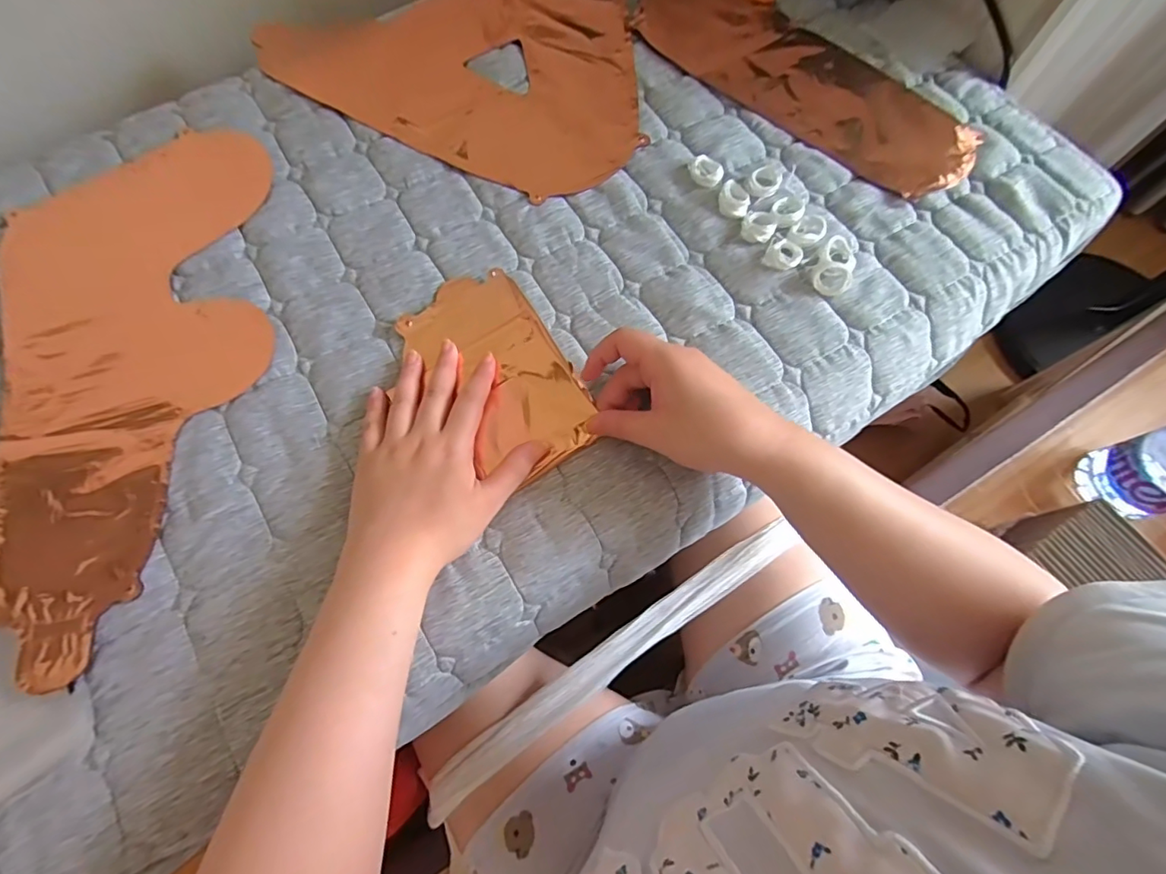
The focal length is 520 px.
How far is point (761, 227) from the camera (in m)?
0.45
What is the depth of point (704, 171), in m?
0.46
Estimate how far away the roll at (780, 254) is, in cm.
43.9
